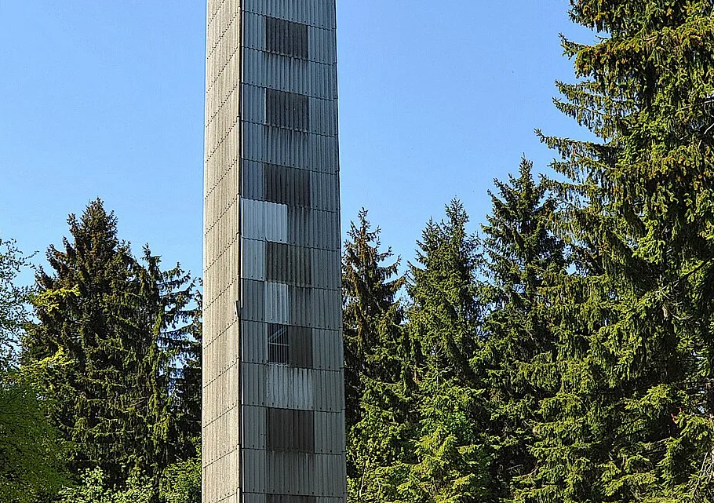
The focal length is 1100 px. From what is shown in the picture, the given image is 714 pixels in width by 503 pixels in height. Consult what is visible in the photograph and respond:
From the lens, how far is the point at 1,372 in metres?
22.5

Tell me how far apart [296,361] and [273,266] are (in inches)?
106

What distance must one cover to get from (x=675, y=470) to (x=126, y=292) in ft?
94.7

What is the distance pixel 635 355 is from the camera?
22162 mm

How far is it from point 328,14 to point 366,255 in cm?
2047

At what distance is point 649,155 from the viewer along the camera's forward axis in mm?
12493

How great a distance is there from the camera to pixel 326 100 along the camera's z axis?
32371 millimetres

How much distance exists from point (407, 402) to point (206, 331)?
38.4 feet

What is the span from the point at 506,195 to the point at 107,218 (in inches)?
781

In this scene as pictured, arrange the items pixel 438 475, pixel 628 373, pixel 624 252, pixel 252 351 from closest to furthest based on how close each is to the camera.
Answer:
1. pixel 624 252
2. pixel 628 373
3. pixel 252 351
4. pixel 438 475

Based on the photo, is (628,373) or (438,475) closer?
(628,373)

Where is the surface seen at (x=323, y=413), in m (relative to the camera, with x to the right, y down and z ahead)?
(-0.92, 4.43, 30.39)

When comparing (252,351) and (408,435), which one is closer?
(252,351)

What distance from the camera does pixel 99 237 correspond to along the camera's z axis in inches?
1955

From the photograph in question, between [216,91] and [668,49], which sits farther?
[216,91]

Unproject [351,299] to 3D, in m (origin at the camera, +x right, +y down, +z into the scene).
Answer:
(-0.25, 2.22, 51.99)

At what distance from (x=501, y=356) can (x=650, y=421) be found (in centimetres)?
1485

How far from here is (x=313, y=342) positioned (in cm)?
3073

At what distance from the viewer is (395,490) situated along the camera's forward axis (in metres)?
38.3

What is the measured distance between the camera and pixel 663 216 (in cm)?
1330

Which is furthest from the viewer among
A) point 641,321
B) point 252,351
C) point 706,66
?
point 252,351

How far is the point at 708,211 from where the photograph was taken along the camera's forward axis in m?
13.6

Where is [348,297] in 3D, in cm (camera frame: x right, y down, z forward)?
(-39, 216, 5214)
